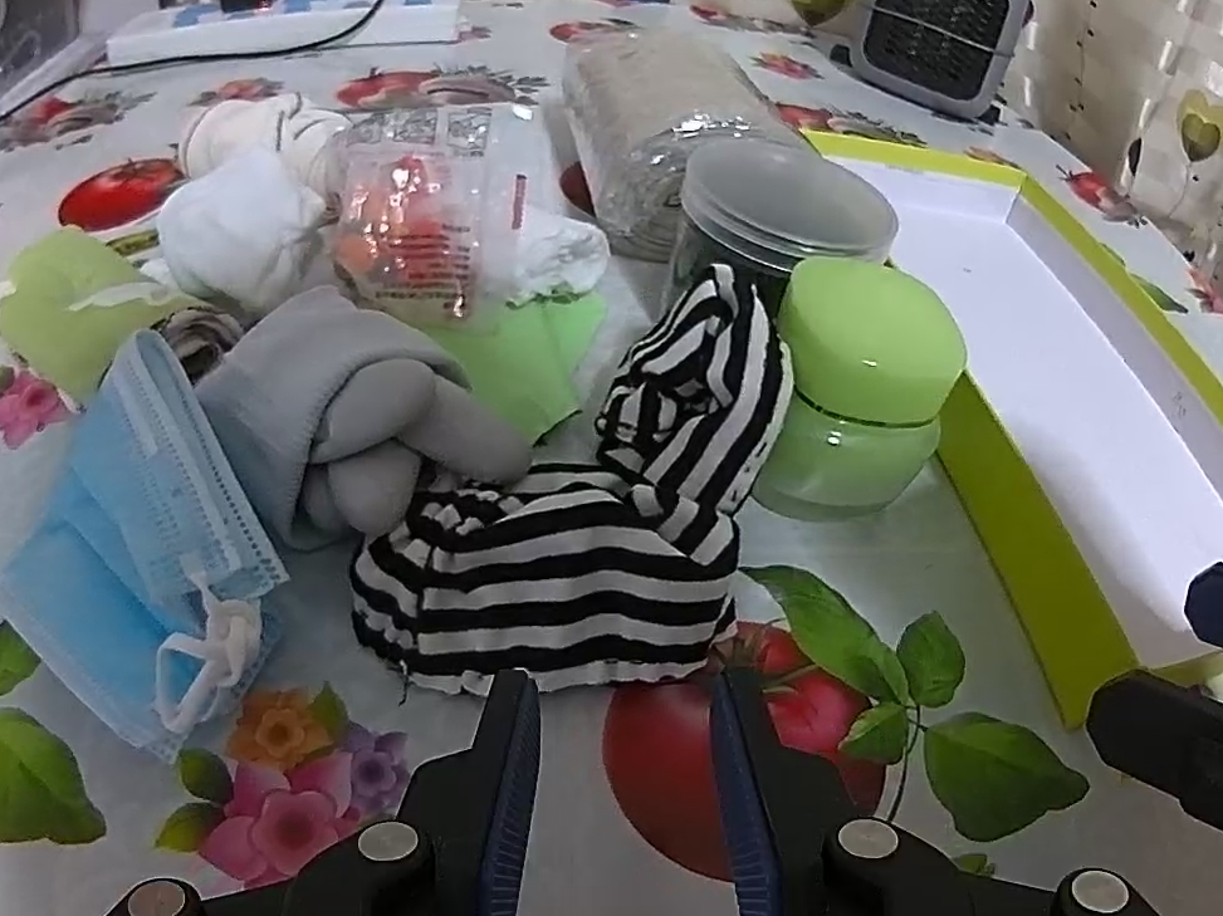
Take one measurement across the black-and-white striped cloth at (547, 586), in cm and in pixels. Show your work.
Real span ≈ 10.8 cm
Edges: (418, 684), (788, 407)
Apparent span = √((788 - 418)² + (684 - 407)²) = 462 px
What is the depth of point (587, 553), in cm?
16.5
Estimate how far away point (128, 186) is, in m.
0.29
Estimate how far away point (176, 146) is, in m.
0.32
